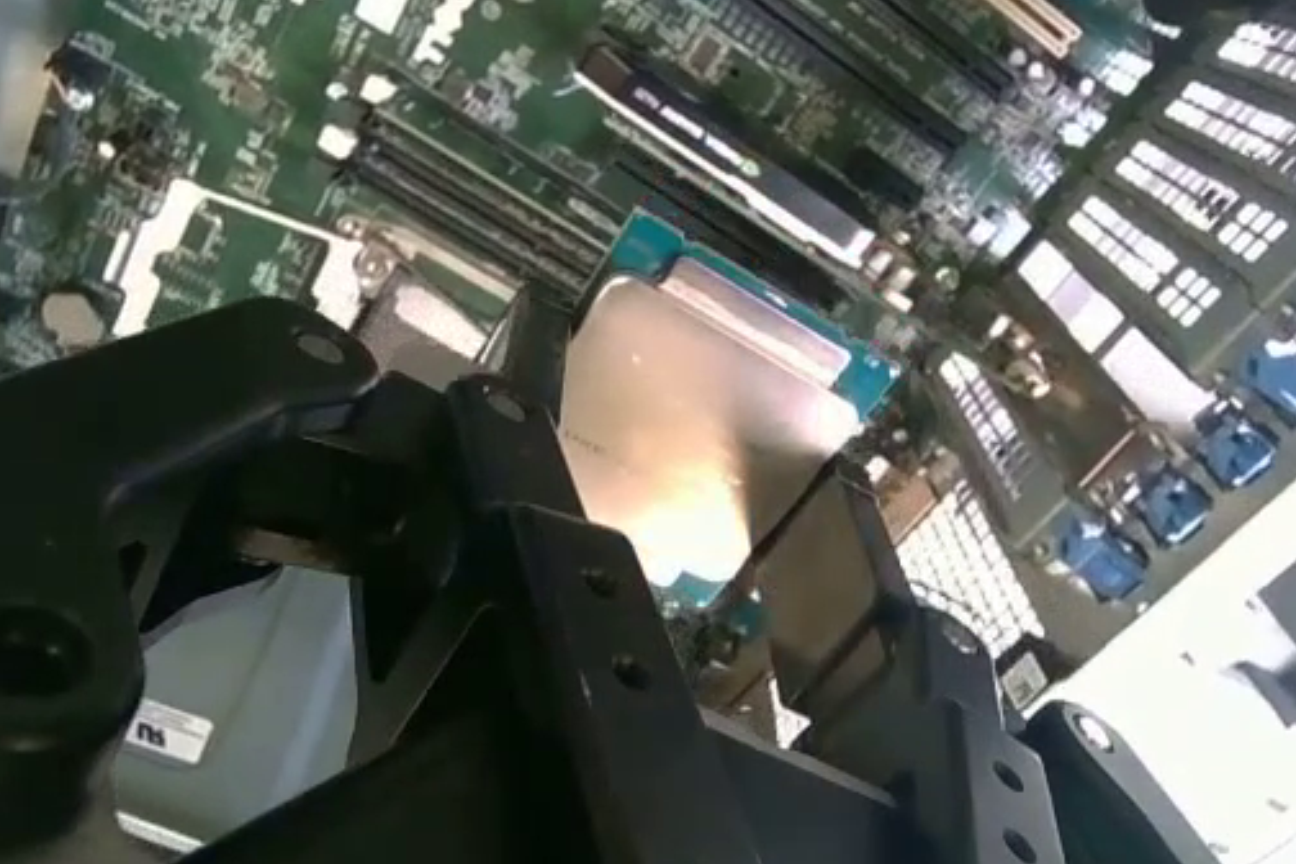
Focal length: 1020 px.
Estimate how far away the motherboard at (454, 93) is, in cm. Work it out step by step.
Actual size ~ 33.8 cm
Endpoints: (49, 107), (1142, 71)
Size in the image = sqrt((1142 - 49)**2 + (107 - 71)**2) = 1094 px
Depth = focal length * actual size / size in the image = 1020 * 33.8 / 1094 = 31.5 cm
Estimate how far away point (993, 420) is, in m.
0.307
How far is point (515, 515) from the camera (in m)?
0.092
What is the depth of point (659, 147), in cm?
25.1
